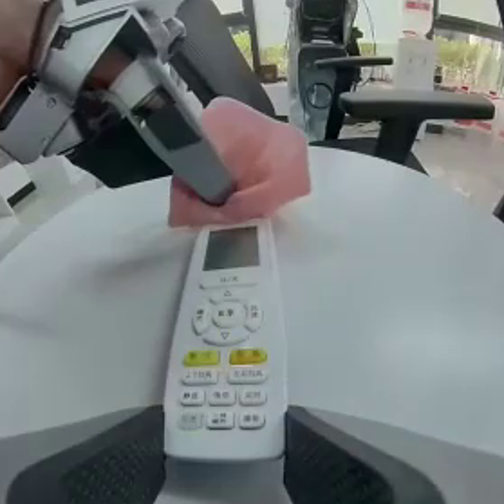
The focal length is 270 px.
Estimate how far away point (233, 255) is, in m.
0.16
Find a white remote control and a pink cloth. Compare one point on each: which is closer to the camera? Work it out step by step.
White remote control: at (226, 344), depth ≈ 12.2 cm
Pink cloth: at (242, 177), depth ≈ 18.8 cm
Compare the depths: 12.2 < 18.8
Answer: white remote control
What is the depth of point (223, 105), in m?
0.17
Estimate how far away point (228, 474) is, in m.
0.10
